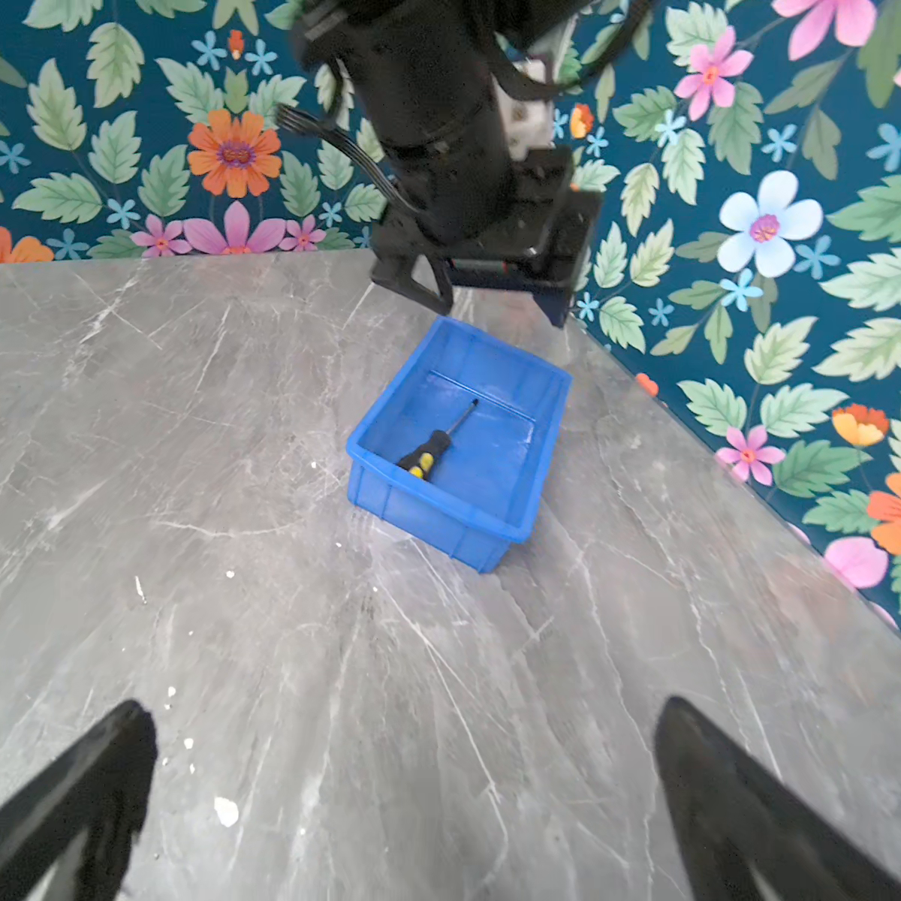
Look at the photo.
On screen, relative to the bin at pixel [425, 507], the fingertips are lower.
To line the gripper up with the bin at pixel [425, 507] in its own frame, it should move 2.7 centimetres right and 10.8 centimetres down.
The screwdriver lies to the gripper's right.
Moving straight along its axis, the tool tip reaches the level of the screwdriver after 30.5 centimetres.
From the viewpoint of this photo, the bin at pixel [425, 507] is 34.3 centimetres away.
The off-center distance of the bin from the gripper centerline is 2.7 centimetres right.
